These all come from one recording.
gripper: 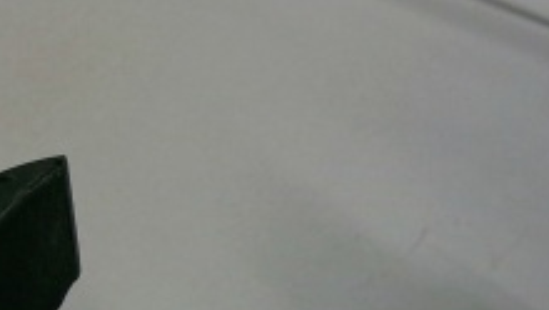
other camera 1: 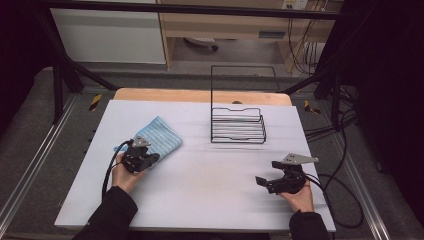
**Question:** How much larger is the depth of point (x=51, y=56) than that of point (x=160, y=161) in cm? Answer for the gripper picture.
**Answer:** 4.6 centimetres

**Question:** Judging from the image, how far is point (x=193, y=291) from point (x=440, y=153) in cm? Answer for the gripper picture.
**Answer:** 8.0 centimetres

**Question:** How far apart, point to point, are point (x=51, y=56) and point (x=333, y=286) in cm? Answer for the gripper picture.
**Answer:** 15.6 centimetres

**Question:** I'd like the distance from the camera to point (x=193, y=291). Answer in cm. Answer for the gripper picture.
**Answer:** 14.9 centimetres

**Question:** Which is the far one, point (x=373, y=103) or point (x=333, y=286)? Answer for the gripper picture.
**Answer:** point (x=373, y=103)

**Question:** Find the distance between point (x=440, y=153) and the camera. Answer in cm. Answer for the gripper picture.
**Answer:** 15.7 centimetres

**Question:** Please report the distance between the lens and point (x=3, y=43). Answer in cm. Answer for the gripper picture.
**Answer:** 23.8 centimetres

